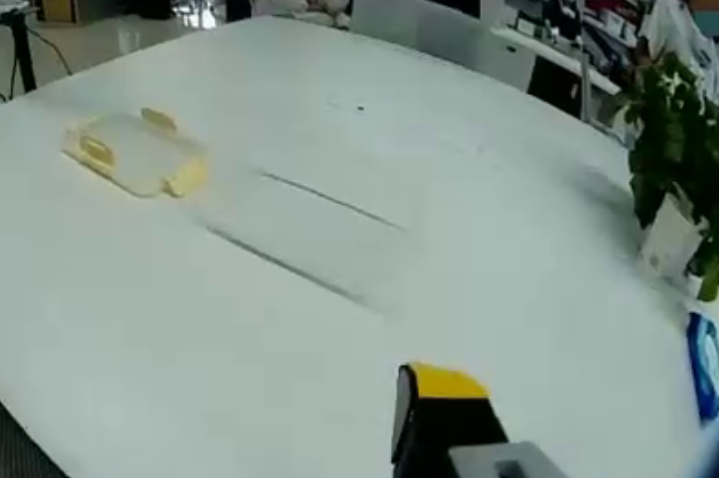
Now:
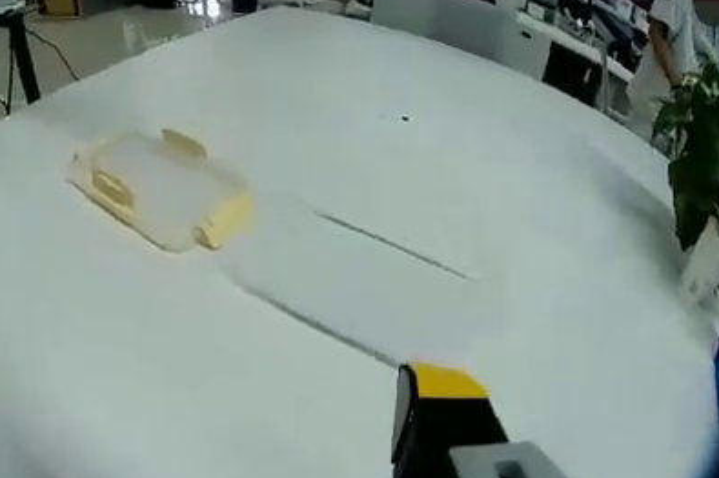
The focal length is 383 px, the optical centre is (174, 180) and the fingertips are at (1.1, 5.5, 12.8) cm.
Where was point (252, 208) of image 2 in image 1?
[211, 168]
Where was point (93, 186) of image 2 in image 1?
[80, 149]
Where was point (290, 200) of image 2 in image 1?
[246, 164]
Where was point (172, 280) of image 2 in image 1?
[140, 217]
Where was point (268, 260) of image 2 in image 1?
[223, 206]
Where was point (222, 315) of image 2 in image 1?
[181, 243]
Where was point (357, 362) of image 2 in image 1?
[301, 286]
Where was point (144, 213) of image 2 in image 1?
[120, 168]
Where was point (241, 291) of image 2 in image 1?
[200, 228]
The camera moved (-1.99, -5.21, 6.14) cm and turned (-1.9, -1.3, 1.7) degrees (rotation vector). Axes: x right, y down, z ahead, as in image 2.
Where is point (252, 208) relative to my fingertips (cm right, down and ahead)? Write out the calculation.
Same point in image 1: (211, 168)
Lens distortion: small
Corrected for the turn = (211, 168) rotated by (1.9, 1.3, -1.7) degrees = (219, 154)
Parallax in y = 154 - 208 = -54 px
Pixels from centre = 154 - 180 = -26 px
Depth = (focal length · move down - pixels from centre · move ahead) / parallax = (383 · (-5.21) - (-26) · 6.14) / (-54) = (-1995.43 - (-159.64)) / (-54) = -1835.79 / (-54) = 34.0 cm
Right of the camera ≈ 7.1 cm
Down from the camera ≈ 2.6 cm
From the fingertips = (right, down, depth) - fingertips = (7.1, 2.6, 34.0) - (1.1, 5.5, 12.8) = (6.0, -2.9, 21.2) cm
Would closing now pinch that exact spot? no
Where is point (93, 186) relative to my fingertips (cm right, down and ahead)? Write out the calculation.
Same point in image 1: (80, 149)
Lens distortion: small
Corrected for the turn = (80, 149) rotated by (1.9, 1.3, -1.7) degrees = (88, 139)
Parallax in y = 139 - 186 = -47 px
Pixels from centre = 139 - 180 = -41 px
Depth = (focal length · move down - pixels from centre · move ahead) / parallax = (383 · (-5.21) - (-41) · 6.14) / (-47) = (-1995.43 - (-251.74)) / (-47) = -1743.69 / (-47) = 37.1 cm
Right of the camera = (x - centre x) · depth / focal length = (93 - 174) · 37.1 / 383 = -7.8 cm
Down from the camera = (y - centre y) · depth / focal length = (186 - 180) · 37.1 / 383 = 0.6 cm
From the fingertips = (right, down, depth) - fingertips = (-7.8, 0.6, 37.1) - (1.1, 5.5, 12.8) = (-8.9, -4.9, 24.3) cm
Would closing now pinch that exact spot? no
